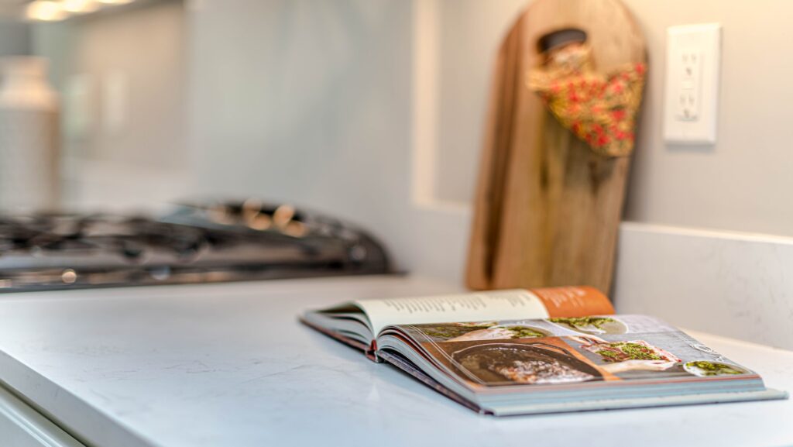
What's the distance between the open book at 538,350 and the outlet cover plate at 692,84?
about 1.3ft
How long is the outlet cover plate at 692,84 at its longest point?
about 0.4ft
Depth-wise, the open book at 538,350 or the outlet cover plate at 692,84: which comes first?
the open book
